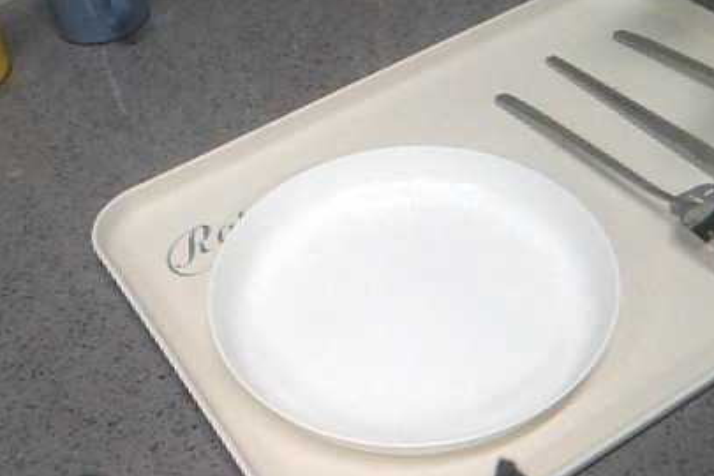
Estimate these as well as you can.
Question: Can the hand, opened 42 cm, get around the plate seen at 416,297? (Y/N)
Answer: Y

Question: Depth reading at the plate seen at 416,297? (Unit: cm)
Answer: 40.7 cm

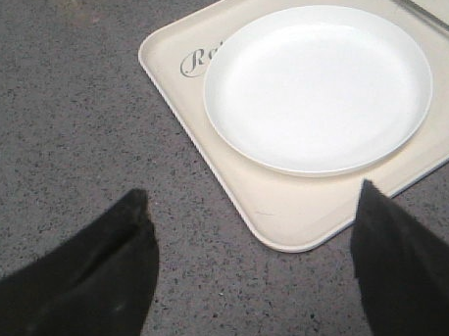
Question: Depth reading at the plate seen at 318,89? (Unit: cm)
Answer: 40.6 cm

